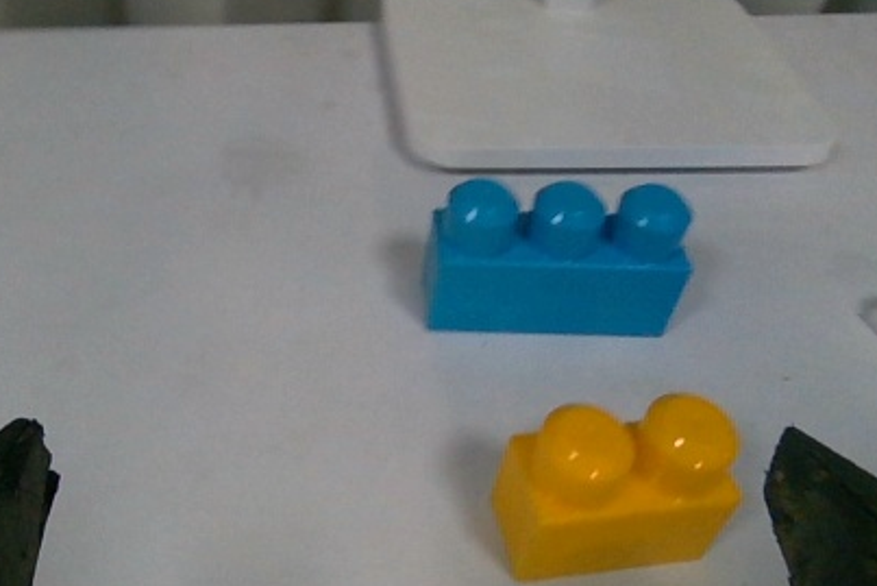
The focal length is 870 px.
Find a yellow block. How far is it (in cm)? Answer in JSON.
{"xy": [595, 493], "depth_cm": 24.6}
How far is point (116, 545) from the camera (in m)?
0.285
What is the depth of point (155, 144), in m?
0.446
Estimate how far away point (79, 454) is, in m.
0.311
